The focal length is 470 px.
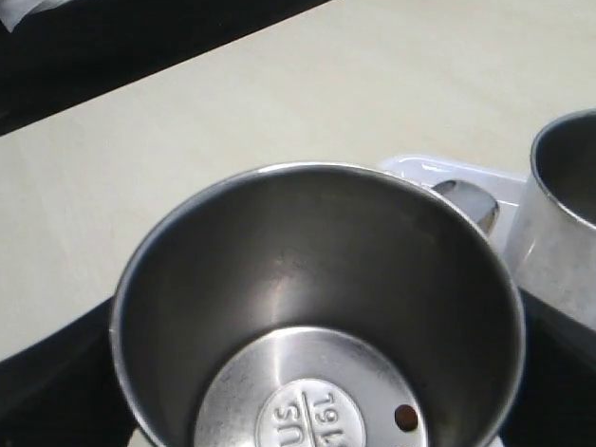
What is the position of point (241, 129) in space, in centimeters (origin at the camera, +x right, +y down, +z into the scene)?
(-4.5, -7.5, 36.9)

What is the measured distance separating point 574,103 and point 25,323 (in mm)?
391

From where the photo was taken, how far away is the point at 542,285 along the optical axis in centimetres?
20.3

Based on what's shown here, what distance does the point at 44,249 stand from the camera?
299mm

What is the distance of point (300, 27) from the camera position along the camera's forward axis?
48.3cm

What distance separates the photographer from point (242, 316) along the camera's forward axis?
0.388 feet

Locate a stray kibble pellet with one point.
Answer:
(404,417)

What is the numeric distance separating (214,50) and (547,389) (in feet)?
1.48

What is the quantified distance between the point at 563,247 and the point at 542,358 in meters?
0.12

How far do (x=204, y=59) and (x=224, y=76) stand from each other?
4.3cm

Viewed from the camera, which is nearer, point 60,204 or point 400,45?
point 60,204

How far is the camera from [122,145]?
14.51 inches

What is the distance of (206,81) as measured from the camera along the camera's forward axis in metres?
0.43

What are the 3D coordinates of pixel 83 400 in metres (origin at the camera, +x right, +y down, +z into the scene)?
(-0.035, 0.029, 0.078)

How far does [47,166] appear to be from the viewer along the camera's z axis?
359mm

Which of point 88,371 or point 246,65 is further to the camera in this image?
point 246,65

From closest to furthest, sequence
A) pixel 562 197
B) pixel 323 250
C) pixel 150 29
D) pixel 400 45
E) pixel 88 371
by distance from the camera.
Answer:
1. pixel 88 371
2. pixel 323 250
3. pixel 562 197
4. pixel 400 45
5. pixel 150 29

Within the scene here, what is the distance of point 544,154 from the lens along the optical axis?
19.9 cm

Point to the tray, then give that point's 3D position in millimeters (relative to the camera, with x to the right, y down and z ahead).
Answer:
[442,172], at (92, -33, 298)
